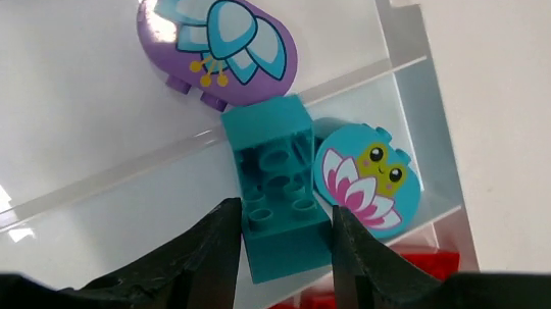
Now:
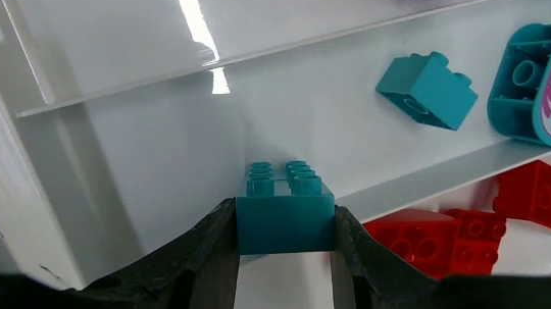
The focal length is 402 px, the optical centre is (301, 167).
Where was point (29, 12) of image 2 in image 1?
out of view
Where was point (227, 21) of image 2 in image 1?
[24, 166]
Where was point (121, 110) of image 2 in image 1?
out of view
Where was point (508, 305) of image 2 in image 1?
on the gripper
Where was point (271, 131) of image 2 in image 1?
[98, 257]
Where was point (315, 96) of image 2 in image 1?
[140, 217]
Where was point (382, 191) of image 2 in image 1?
hidden
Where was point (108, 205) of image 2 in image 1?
out of view
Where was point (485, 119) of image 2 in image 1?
hidden
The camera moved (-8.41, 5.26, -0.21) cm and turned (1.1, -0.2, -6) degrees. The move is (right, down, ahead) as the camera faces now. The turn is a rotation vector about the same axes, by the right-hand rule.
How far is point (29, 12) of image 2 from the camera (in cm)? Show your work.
In image 1: out of view, so can't triangulate
Depth ≈ 15.0 cm
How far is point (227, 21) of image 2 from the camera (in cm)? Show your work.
In image 1: (24, 166)
Lens distortion: small
With the camera's turn undone = (24, 166) rotated by (-1.1, 0.2, 6) degrees = (27, 145)
Shift in x = 27 - 227 = -200 px
Pixels from centre = 27 - 301 = -274 px
Depth = (focal length × move right - pixels from centre × move ahead) / shift = (402 × (-8.41) - (-274) × (-0.21)) / (-200) = (-3380.82 - 57.54) / (-200) = -3438.36 / (-200) = 17.2 cm
